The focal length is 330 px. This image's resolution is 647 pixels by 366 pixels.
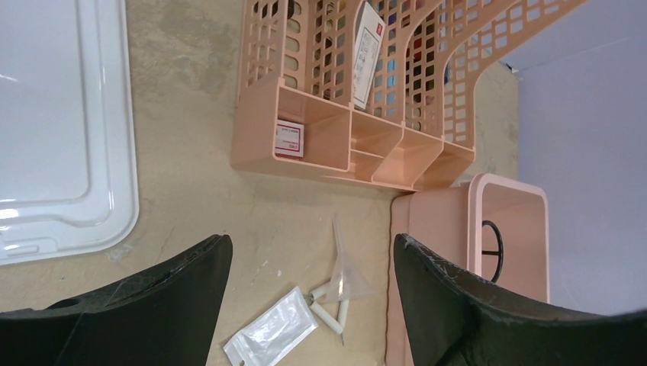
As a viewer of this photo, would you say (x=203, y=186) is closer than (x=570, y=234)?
Yes

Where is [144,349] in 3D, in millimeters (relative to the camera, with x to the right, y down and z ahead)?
(-44, 39, 78)

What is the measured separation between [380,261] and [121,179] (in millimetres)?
330

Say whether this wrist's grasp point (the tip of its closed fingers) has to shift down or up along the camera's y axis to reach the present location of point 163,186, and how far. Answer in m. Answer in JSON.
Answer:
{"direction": "up", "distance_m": 0.025}

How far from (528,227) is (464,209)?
196 millimetres

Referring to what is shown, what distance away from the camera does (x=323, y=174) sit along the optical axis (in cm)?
33.8

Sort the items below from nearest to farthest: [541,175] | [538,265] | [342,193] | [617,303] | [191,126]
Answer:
[191,126] → [342,193] → [538,265] → [617,303] → [541,175]

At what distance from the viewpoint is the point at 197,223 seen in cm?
30.8

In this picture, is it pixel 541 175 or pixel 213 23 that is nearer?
pixel 213 23

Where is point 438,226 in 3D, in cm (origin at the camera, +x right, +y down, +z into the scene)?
(13.3, 4.9, 39.7)

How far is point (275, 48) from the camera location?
29.4 centimetres

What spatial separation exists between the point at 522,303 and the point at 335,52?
0.33 m

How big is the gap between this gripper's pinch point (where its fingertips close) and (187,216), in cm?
19.8

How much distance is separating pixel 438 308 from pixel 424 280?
0.52 inches

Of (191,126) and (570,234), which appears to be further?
(570,234)

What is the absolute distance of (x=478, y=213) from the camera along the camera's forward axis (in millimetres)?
352

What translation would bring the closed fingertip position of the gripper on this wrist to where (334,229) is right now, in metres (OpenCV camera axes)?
(0.015, 0.029, 0.261)

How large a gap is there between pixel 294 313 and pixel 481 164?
1.631ft

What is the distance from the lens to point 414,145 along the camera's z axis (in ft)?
1.44

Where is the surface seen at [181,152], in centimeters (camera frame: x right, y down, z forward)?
(-13.6, -3.2, 30.3)

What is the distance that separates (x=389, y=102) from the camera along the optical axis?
0.39 metres

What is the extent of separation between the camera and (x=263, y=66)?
0.30 metres

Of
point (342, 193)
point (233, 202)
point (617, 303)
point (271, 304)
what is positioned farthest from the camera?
point (617, 303)

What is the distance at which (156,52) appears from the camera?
0.29 metres

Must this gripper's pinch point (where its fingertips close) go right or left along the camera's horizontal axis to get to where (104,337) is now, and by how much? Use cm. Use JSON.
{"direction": "left", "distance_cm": 3.7}

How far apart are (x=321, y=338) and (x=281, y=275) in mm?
98

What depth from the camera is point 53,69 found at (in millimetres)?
238
